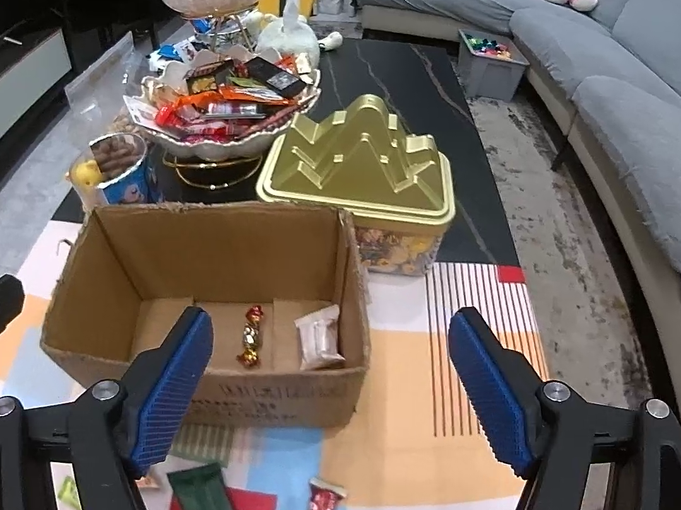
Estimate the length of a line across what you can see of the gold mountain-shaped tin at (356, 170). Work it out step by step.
Physical span ≈ 18.8 cm
Opposite edges: (289, 128), (447, 227)
Span in the image = √((447 - 289)² + (227 - 128)²) = 186 px
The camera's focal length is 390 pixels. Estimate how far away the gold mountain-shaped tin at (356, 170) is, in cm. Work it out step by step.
Distance from the camera = focal length × physical span / span in the image = 390 × 18.8 / 186 = 39.4 cm
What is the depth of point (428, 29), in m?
1.687
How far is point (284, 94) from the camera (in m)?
0.512
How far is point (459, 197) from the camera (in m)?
0.557
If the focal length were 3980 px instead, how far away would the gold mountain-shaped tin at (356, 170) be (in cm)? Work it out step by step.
Distance from the camera = focal length × physical span / span in the image = 3980 × 18.8 / 186 = 402.3 cm
